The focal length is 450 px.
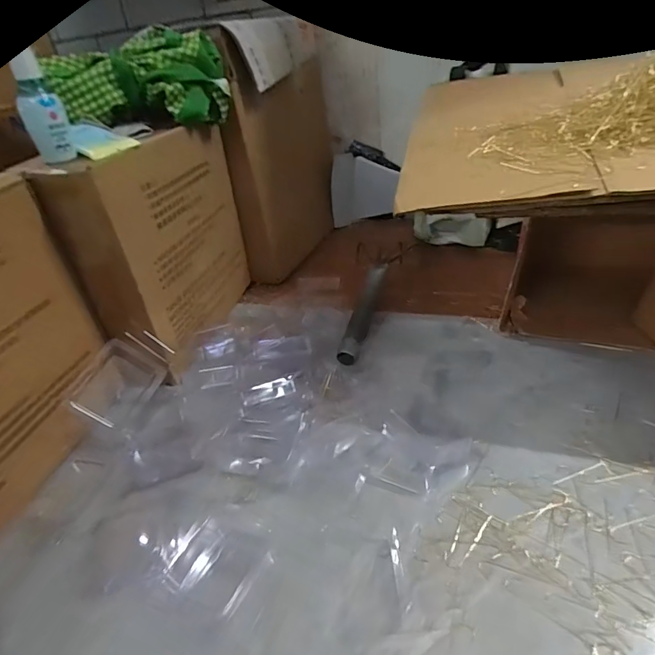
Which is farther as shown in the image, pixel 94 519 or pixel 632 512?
pixel 94 519

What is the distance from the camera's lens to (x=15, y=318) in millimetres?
426

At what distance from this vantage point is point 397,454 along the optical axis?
0.44 metres

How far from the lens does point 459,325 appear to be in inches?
24.16

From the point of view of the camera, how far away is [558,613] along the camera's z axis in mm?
313

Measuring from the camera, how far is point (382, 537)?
37.5 centimetres

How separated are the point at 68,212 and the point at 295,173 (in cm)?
41.1

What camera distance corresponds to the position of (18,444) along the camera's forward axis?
1.442 ft

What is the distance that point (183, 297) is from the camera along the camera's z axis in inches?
23.37

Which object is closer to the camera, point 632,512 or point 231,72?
point 632,512

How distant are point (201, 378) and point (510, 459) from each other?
32.8 centimetres

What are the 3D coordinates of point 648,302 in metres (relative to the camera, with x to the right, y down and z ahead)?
(0.387, -0.030, 0.545)

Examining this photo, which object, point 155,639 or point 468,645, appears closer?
point 468,645

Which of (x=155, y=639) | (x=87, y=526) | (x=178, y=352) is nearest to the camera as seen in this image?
(x=155, y=639)

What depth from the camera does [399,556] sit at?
360 millimetres

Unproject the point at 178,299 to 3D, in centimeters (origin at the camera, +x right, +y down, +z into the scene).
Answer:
(-19.2, -3.6, 58.1)

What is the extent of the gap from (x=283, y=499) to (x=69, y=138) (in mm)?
419

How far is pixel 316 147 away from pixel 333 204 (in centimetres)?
12.6

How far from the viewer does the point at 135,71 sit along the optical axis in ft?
1.80

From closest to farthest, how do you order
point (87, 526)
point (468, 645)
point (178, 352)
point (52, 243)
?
point (468, 645) < point (87, 526) < point (52, 243) < point (178, 352)

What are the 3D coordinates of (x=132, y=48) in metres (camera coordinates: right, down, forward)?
(-0.244, -0.350, 0.566)

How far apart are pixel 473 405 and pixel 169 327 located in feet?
1.22

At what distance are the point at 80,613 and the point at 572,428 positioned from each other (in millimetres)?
467
